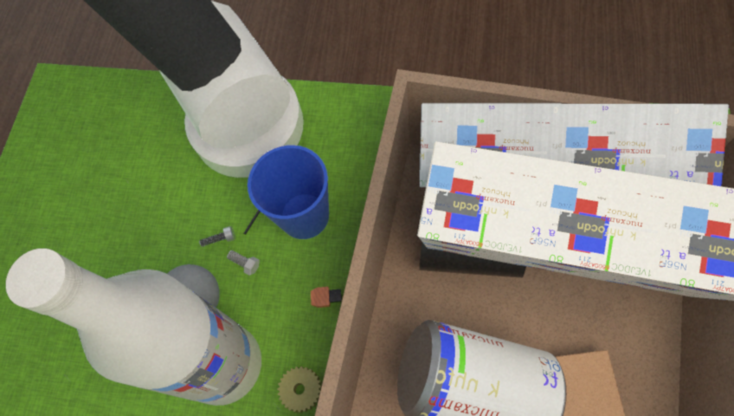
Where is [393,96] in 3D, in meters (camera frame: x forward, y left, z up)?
(0.531, -0.023, 0.098)

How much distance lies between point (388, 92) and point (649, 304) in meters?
0.342

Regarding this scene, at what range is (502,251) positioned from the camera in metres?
0.366

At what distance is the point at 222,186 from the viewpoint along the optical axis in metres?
0.647

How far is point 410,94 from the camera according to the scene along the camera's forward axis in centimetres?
55.4

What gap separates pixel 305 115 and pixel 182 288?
0.311m

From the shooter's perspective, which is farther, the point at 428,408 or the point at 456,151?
the point at 428,408

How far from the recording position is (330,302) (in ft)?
1.916

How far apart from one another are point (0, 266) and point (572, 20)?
1.555 m

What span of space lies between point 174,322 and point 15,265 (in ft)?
0.361

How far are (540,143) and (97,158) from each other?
0.483 meters

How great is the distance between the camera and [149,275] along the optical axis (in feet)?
1.314

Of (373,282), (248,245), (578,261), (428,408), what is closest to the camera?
(578,261)

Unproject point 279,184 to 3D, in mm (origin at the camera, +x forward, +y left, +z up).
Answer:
(599, 87, 24)

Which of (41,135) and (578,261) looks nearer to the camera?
(578,261)

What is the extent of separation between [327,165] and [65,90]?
333mm

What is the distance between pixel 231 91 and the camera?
1.719ft

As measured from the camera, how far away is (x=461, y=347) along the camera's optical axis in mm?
436

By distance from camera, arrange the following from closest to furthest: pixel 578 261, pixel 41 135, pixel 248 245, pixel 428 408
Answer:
pixel 578 261
pixel 428 408
pixel 248 245
pixel 41 135

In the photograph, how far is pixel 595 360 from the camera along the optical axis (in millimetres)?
517

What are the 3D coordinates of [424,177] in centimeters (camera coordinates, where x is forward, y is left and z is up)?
(48.5, -4.6, 2.5)

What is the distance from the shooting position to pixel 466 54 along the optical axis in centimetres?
169.2
